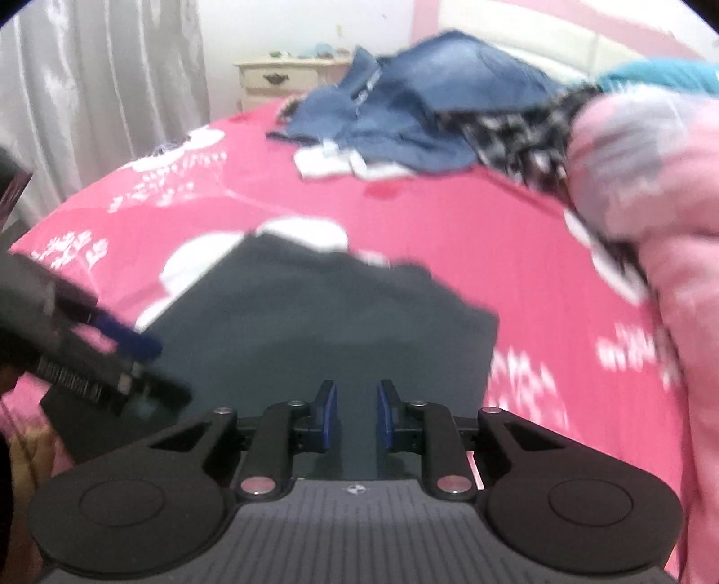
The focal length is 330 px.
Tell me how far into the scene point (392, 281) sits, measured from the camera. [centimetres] 24.5
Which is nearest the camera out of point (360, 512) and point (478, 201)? point (360, 512)
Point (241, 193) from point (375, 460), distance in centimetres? 37.3
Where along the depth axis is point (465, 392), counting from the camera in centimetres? 20.6
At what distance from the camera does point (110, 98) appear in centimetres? 84.6
